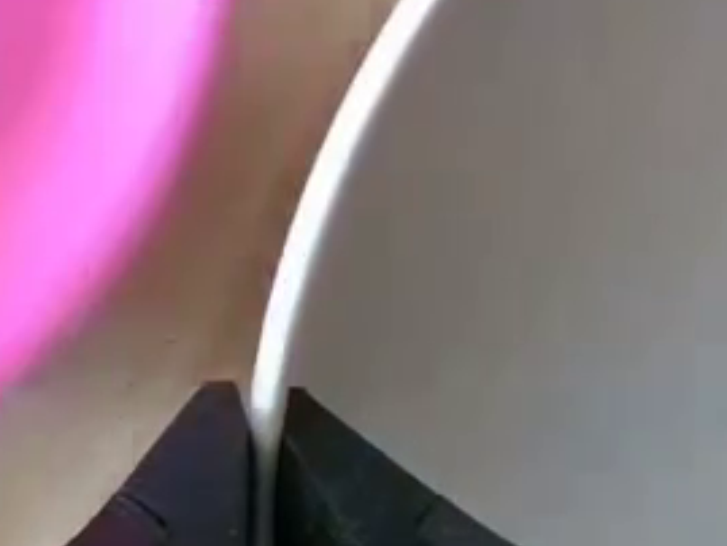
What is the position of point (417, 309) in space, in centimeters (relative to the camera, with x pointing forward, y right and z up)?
(11.9, 0.6, -0.5)

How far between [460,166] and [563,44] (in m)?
0.020

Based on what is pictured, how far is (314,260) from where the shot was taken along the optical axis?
10.3 cm

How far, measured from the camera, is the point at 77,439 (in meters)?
0.161

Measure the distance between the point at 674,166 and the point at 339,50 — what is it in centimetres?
5.9

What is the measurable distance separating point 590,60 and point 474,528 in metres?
0.070

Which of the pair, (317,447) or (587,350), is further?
(587,350)

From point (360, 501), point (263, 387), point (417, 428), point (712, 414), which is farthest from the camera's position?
point (712, 414)

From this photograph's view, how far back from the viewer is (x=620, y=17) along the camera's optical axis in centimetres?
11.9

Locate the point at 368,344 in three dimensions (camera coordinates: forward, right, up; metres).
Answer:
(0.115, 0.000, -0.009)

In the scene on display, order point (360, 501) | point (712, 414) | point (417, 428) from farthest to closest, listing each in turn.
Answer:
point (712, 414) > point (417, 428) > point (360, 501)

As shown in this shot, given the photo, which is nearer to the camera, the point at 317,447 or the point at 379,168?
the point at 317,447

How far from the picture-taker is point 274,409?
0.096 metres

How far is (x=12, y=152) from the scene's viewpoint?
0.479ft

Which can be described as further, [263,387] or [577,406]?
[577,406]

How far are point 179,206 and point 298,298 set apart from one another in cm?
6.5

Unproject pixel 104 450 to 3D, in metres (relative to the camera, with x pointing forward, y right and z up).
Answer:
(0.162, -0.050, -0.034)

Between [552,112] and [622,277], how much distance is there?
0.030 metres

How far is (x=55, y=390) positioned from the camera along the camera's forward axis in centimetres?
15.9

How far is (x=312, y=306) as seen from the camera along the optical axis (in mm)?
107

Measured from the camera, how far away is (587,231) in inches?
5.17

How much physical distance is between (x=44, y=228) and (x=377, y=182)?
61 mm

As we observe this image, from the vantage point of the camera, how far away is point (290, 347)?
0.102 meters
